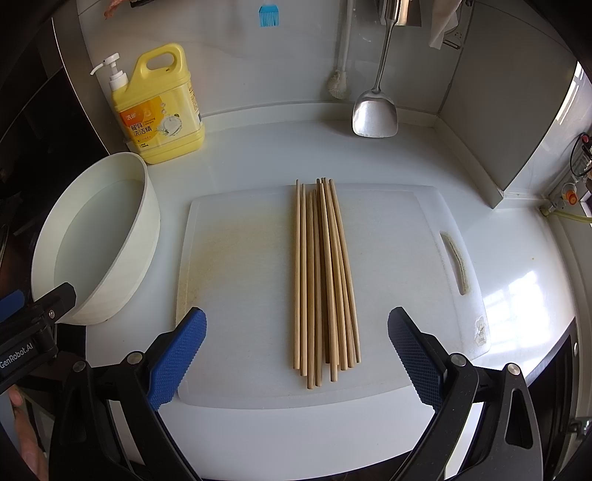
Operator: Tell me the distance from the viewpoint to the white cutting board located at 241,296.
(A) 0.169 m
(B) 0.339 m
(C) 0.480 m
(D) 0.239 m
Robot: (D)
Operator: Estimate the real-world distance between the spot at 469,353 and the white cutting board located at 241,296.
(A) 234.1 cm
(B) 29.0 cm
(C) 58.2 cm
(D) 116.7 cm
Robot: (B)
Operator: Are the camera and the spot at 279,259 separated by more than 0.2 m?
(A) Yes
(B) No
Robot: (A)
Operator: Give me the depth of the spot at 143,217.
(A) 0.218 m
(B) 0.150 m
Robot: (A)
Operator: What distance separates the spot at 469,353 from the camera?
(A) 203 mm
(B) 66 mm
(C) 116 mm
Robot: (A)
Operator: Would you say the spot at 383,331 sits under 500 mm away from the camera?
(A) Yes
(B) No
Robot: (A)
